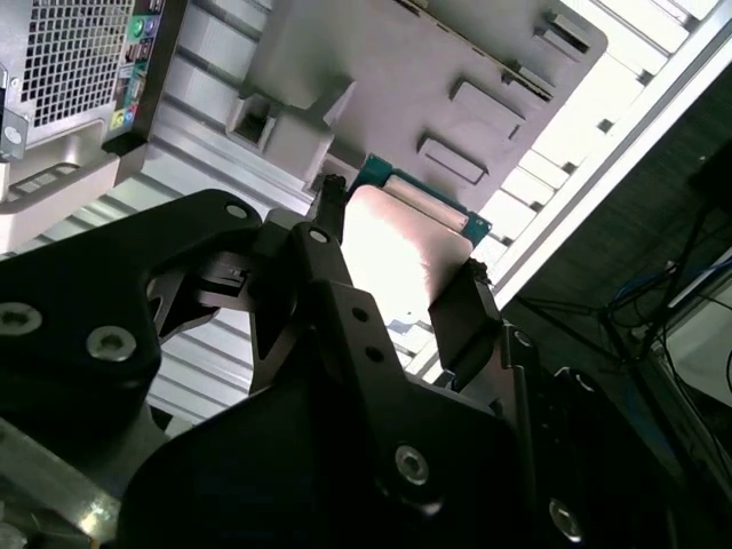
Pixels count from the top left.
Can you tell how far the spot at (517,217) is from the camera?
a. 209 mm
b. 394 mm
b
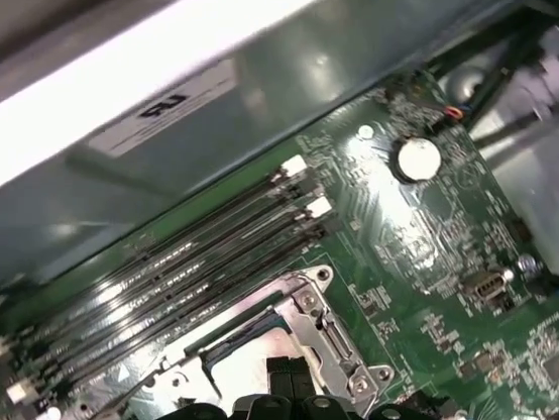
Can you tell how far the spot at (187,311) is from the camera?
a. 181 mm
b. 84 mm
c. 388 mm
a
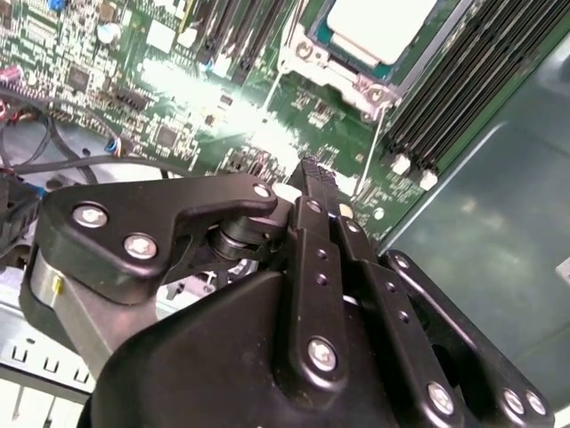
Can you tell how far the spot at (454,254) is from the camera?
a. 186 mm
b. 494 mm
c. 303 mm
a
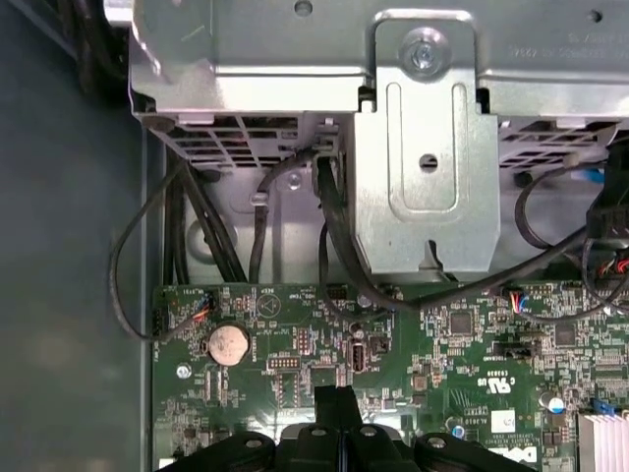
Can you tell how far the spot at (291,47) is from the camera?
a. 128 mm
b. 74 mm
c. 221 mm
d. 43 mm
a
